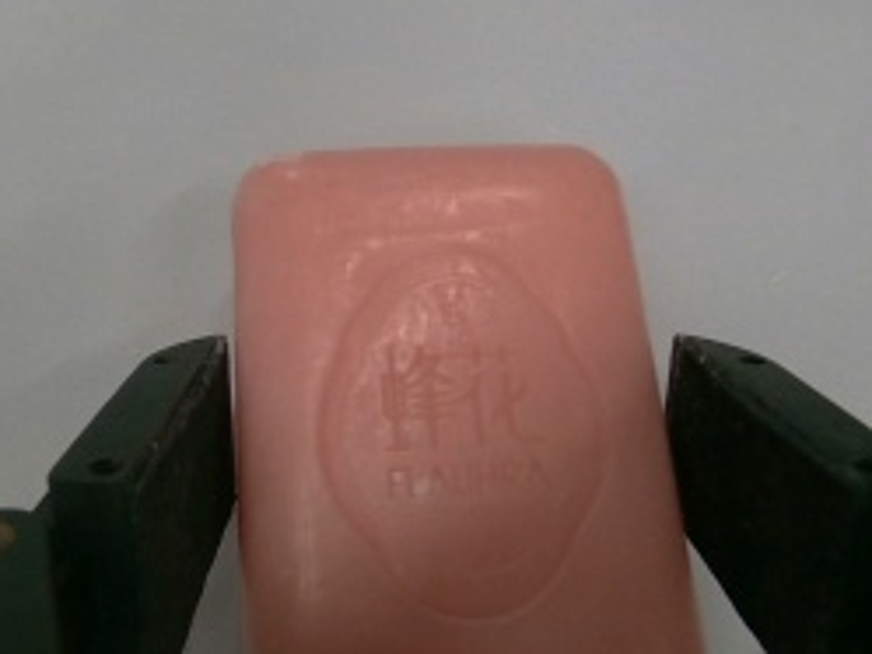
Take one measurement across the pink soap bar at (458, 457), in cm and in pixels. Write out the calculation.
Real span ≈ 4.7 cm
Endpoints: (242, 467), (665, 449)
Span in the image = √((665 − 242)² + (467 − 449)²) = 423 px
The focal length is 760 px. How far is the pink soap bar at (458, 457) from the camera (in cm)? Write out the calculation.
Depth = focal length × real span / span in the image = 760 × 4.7 / 423 = 8.4 cm
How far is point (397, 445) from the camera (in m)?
0.08
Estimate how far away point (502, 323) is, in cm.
8.6
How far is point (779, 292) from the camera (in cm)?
12.6
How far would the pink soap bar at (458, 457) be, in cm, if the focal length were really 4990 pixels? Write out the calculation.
Depth = focal length × real span / span in the image = 4990 × 4.7 / 423 = 55.4 cm
